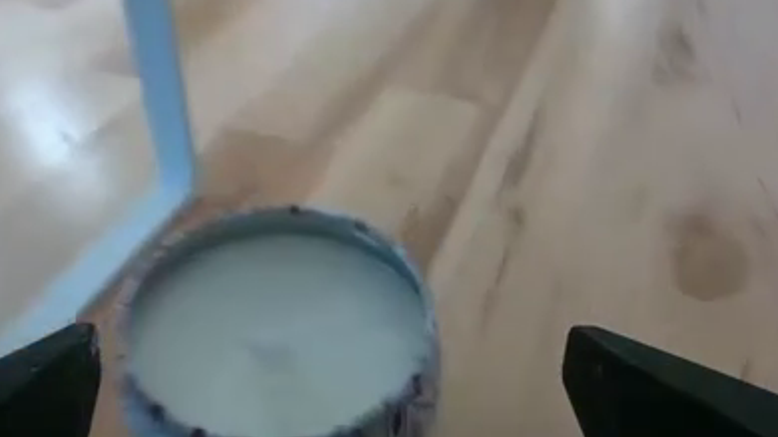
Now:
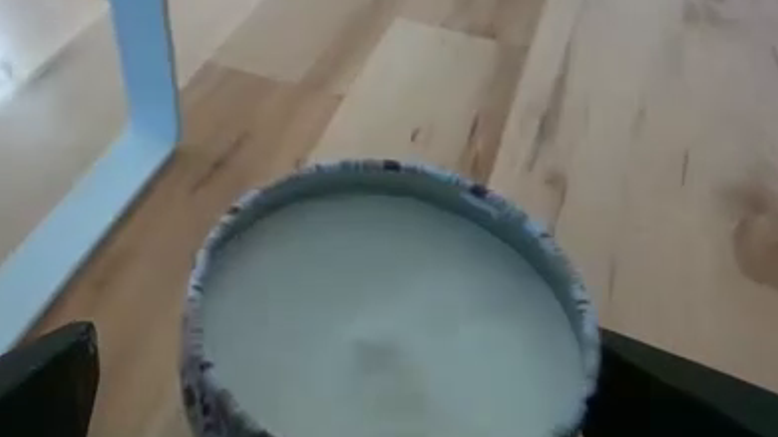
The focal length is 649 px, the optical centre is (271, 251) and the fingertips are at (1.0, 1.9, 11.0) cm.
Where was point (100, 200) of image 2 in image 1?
[128, 237]
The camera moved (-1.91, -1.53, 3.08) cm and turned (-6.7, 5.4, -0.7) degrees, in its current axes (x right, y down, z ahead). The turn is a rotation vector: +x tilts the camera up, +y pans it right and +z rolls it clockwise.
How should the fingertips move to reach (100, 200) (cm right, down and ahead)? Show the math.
Same point in image 1: (128, 237)
Lens distortion: small
Without the rotation = (128, 237) rotated by (6.7, -5.4, 0.7) degrees = (61, 157)
Parallax in y = 157 - 200 = -43 px
Pixels from centre = 157 - 251 = -94 px
Depth = (focal length × move down - pixels from centre × move ahead) / parallax = (649 × (-1.53) - (-94) × 3.08) / (-43) = (-992.97 - (-289.52)) / (-43) = -703.45 / (-43) = 16.4 cm
Right of the camera = (x - centre x) × depth / focal length = (100 - 271) × 16.4 / 649 = -4.3 cm
Down from the camera = (y - centre y) × depth / focal length = (200 - 251) × 16.4 / 649 = -1.3 cm
Offset = (right, down, depth) - fingertips = (-4.3, -1.3, 16.4) - (1.0, 1.9, 11.0) = (-5.3, -3.2, 5.4) cm
Would the fingertips close on that exact spot? no
